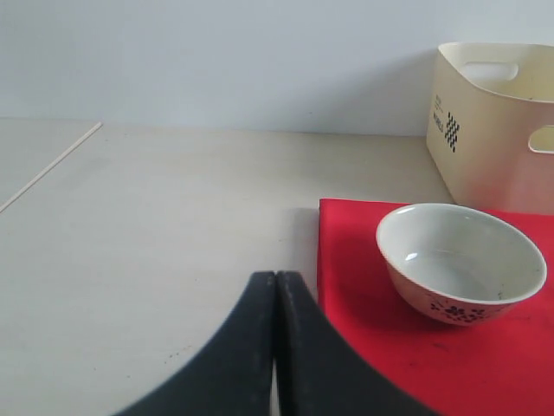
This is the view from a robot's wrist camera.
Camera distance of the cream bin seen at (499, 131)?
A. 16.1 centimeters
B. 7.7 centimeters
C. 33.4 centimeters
C.
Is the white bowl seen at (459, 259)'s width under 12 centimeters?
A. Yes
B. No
A.
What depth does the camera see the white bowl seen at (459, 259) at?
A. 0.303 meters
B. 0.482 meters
A.
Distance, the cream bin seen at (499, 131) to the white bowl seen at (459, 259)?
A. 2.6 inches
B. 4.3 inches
B.
